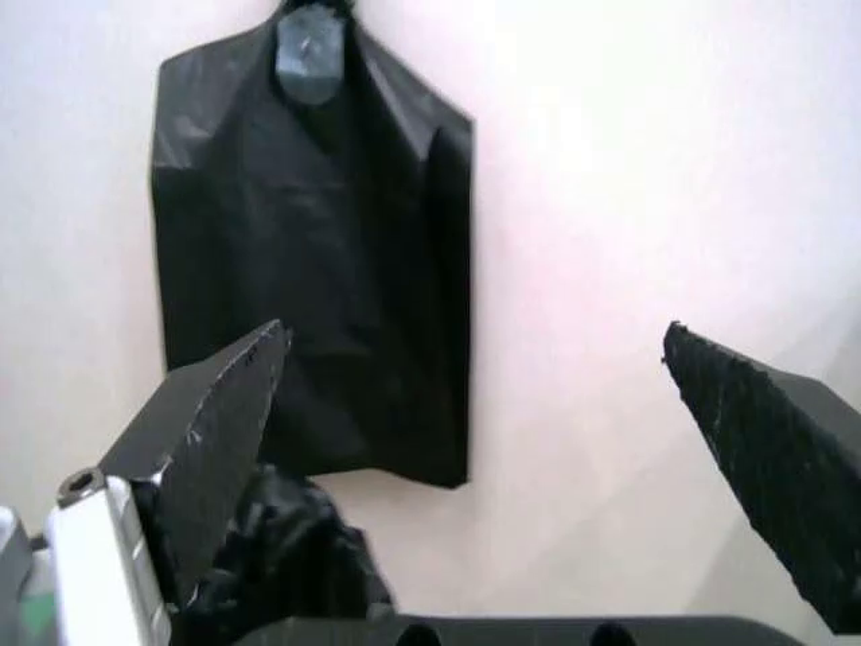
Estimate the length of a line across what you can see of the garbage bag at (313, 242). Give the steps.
Physical size ~ 29.7 cm
Opposite edges: (156, 240), (469, 244)
Size in the image = sqrt((469 - 156)**2 + (244 - 240)**2) = 313 px
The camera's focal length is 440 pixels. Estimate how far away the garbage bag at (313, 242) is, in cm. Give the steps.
Depth = focal length * physical size / size in the image = 440 * 29.7 / 313 = 41.8 cm
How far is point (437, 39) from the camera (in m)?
0.43
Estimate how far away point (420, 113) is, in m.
0.40
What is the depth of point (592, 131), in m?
0.43
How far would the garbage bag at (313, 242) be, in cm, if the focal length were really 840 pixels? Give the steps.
Depth = focal length * physical size / size in the image = 840 * 29.7 / 313 = 79.7 cm
